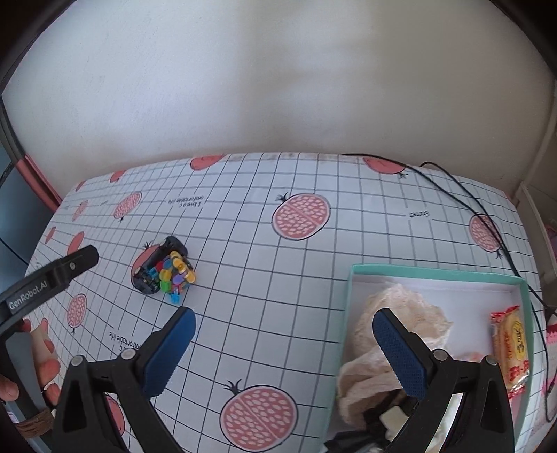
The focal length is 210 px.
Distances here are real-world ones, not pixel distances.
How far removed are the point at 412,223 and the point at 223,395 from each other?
26.5 cm

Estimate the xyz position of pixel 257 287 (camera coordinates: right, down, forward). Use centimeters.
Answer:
(-2.5, 4.0, 20.4)

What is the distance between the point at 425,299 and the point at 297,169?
0.753 feet

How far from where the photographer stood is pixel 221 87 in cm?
29.1

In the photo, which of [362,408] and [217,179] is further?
[217,179]

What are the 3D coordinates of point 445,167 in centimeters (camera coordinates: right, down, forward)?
(31.0, -14.9, 30.1)

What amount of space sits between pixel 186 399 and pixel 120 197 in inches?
15.68

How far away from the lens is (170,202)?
0.972 feet

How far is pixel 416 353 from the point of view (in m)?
0.063

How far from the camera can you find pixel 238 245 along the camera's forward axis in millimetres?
234

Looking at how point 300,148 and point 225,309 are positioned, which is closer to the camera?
point 225,309

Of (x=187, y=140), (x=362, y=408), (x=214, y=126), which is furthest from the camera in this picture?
(x=187, y=140)

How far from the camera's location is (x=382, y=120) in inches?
11.10

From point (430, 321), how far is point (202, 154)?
0.494 meters

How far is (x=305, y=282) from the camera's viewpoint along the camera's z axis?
20.0 centimetres

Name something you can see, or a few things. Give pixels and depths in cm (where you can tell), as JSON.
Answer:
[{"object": "teal box", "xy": [435, 273], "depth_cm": 15.6}, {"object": "yellow snack packet", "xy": [511, 348]}, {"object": "black cable", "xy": [503, 246]}, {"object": "cream lace cloth", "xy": [400, 314]}, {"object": "car", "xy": [153, 266], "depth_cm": 20.0}]

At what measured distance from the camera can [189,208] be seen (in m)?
0.280

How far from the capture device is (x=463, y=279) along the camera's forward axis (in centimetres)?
15.2
